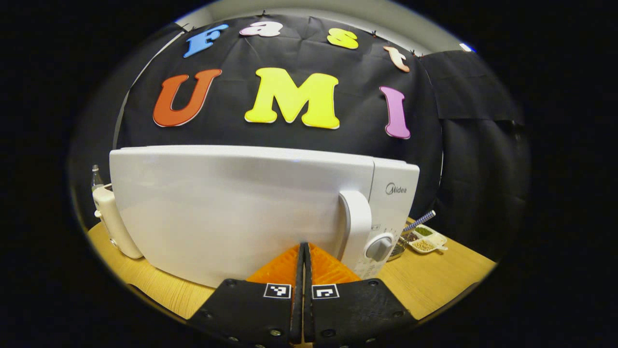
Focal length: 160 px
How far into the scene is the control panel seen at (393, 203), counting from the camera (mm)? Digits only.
139
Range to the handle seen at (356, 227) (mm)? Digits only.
104
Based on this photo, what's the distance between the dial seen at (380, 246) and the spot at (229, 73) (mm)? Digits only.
691
